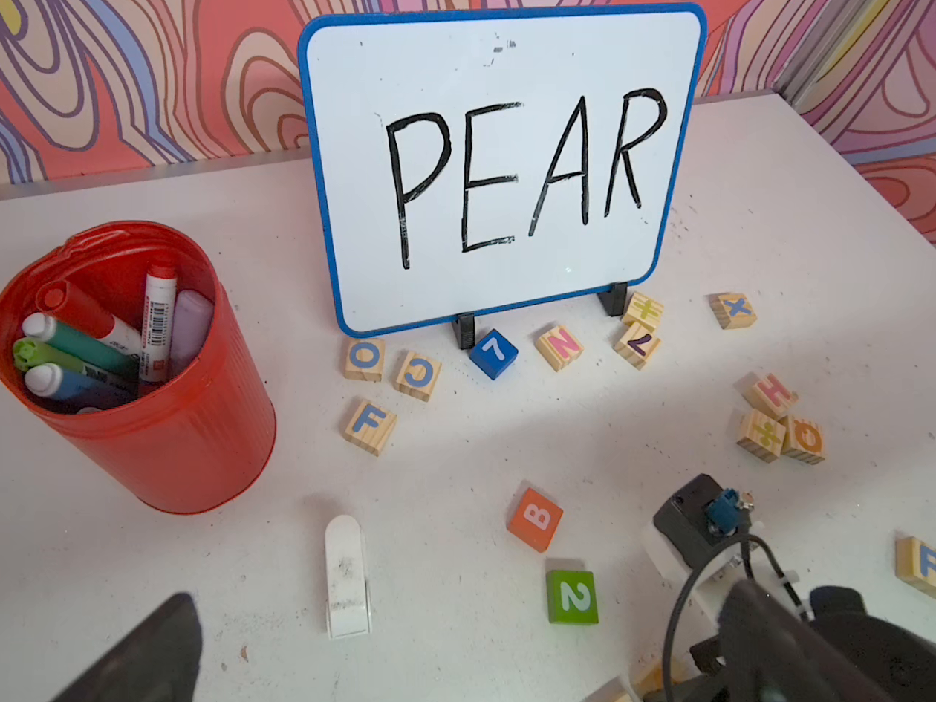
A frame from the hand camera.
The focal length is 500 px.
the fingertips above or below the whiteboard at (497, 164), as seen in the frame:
below
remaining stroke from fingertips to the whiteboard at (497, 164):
32.9 cm
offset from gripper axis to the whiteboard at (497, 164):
right by 4.3 cm / up by 3.0 cm
